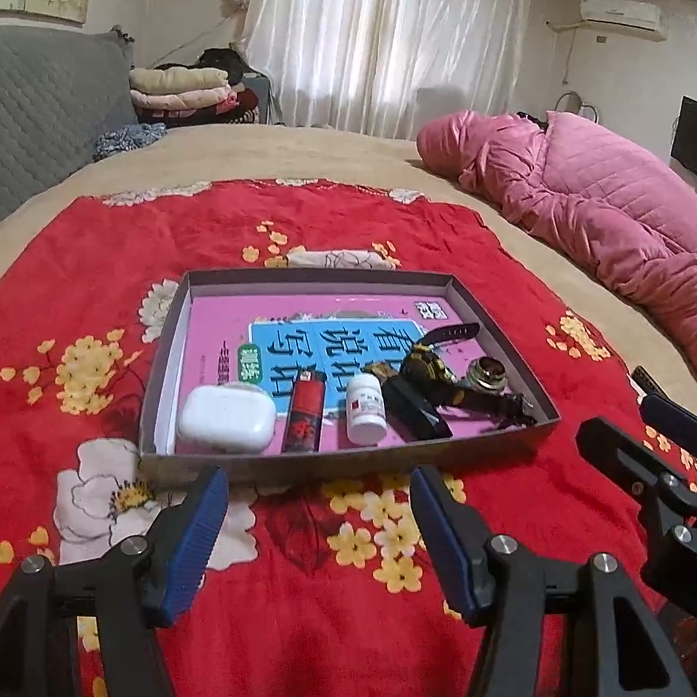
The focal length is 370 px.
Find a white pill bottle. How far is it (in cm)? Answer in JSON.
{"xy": [365, 408], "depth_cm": 24.2}
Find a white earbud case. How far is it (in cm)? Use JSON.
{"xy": [227, 419], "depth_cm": 20.9}
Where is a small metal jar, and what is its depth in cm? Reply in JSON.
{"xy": [488, 375], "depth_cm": 27.2}
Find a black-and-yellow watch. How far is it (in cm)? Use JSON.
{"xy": [422, 371], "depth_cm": 26.5}
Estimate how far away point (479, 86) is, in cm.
209.9
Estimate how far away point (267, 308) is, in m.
0.363
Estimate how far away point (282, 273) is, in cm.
37.3
